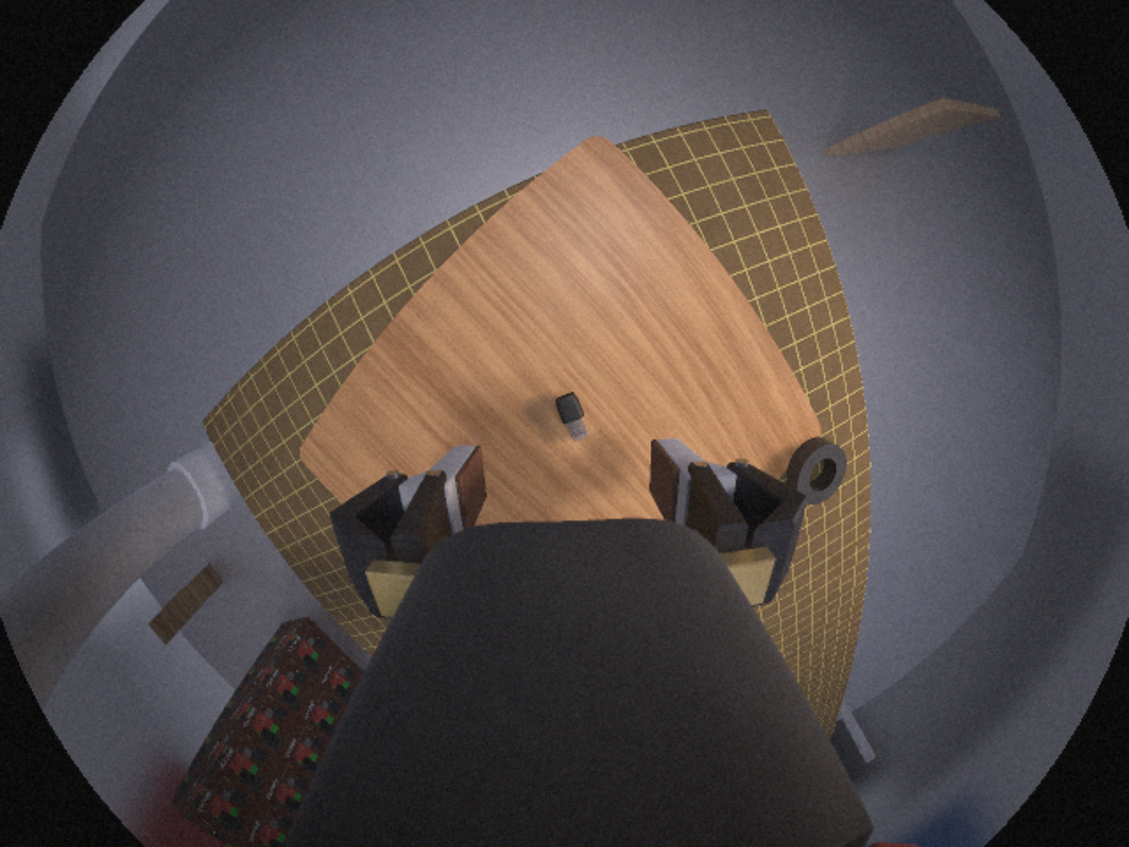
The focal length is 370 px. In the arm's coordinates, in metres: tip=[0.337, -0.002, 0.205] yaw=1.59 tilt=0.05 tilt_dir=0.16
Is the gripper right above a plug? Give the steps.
Plug: pixel (572, 415)
Where the gripper would land: (563, 405)
Error right in the image ~ 0.006 m
Error up in the image ~ -0.008 m
Image right, in the arm's axes = (cos(yaw), sin(yaw)) = (cos(1.59), sin(1.59)) = (-0.019, 1.000)
Image up, in the arm's axes = (-sin(yaw), cos(yaw)) = (-1.000, -0.019)
Move = error right * image right + error up * image up = 0.006 * (-0.019, 1.000) + (-0.008) * (-1.000, -0.019) = (0.008, 0.006) m
Target = tip + move = (0.337, -0.002) + (0.008, 0.006) = (0.345, 0.004) m
Distance to move = sqrt(0.008**2 + 0.006**2) = 0.010 m
Lined up (within 0.02 m)? 0.010 < 0.02, so yes
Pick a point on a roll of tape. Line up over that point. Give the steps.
Roll of tape: pixel (828, 473)
Where the gripper would land: (563, 405)
Error right in the image ~ 0.239 m
Error up in the image ~ -0.072 m
Image right, in the arm's axes = (cos(yaw), sin(yaw)) = (cos(1.59), sin(1.59)) = (-0.019, 1.000)
Image up, in the arm's axes = (-sin(yaw), cos(yaw)) = (-1.000, -0.019)
Move = error right * image right + error up * image up = 0.239 * (-0.019, 1.000) + (-0.072) * (-1.000, -0.019) = (0.067, 0.240) m
Target = tip + move = (0.337, -0.002) + (0.067, 0.240) = (0.404, 0.238) m
Distance to move = sqrt(0.067**2 + 0.240**2) = 0.249 m
Lined up to begin with (within 0.02 m)? 0.249 >= 0.02, so no
